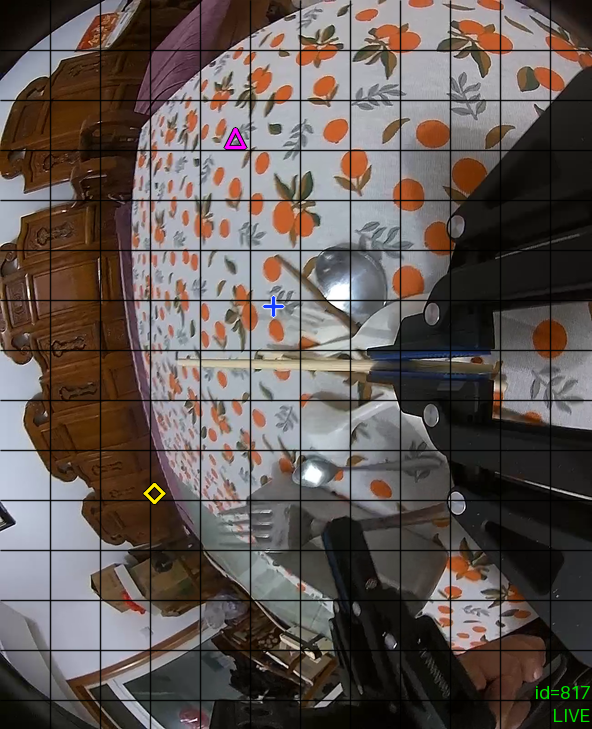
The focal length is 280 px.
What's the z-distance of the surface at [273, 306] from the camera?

Maybe 9.3 in.

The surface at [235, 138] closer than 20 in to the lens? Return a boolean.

True

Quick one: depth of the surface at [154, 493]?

Depth: 55.8 in.

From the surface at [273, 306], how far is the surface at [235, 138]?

roughly 7.1 in

